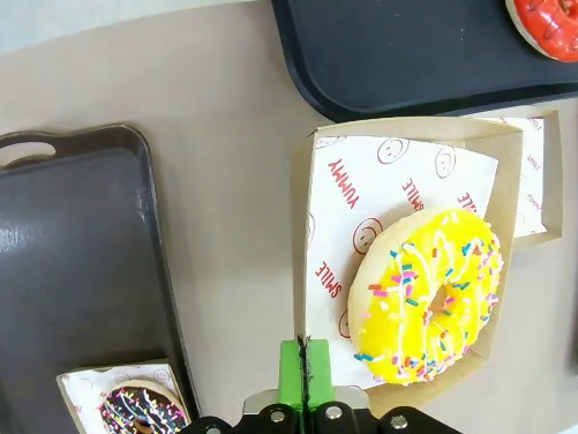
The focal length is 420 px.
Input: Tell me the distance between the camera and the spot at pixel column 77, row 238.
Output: 0.378 meters
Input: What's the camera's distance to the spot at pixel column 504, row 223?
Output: 0.186 meters
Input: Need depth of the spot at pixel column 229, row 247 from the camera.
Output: 0.394 meters
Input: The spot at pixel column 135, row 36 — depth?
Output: 0.355 meters
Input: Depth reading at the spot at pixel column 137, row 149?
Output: 0.363 meters
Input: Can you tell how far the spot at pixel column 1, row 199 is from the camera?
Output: 0.365 meters
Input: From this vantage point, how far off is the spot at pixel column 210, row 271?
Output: 0.397 meters
